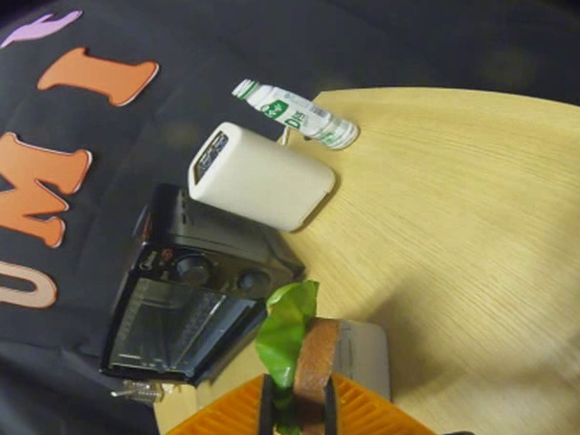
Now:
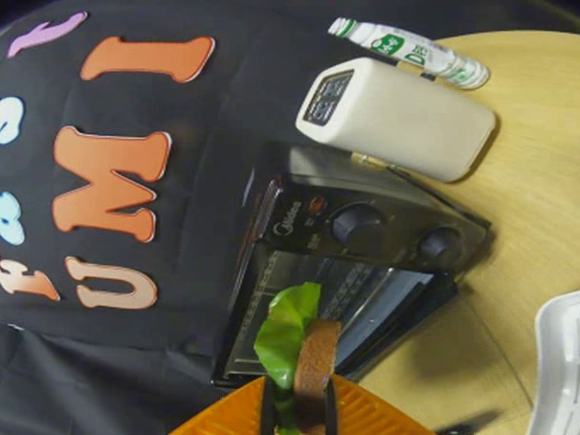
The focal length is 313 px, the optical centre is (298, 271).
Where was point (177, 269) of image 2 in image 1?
[76, 274]
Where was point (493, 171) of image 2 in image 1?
[318, 228]
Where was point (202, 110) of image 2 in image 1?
[125, 134]
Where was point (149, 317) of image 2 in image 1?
[47, 316]
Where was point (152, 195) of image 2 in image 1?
[65, 206]
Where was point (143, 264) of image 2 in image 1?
[47, 267]
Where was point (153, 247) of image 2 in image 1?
[58, 253]
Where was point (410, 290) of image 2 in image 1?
[241, 312]
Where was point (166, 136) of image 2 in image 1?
[88, 155]
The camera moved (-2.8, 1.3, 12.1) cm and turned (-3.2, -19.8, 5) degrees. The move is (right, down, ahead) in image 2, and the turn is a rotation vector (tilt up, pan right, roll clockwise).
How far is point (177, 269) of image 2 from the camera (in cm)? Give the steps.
Same point in image 1: (76, 274)
Lens distortion: too large to triangulate
Estimated depth ≈ 76.6 cm
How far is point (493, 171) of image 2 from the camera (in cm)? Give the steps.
Same point in image 1: (318, 228)
Lens distortion: too large to triangulate
Estimated depth ≈ 23.1 cm
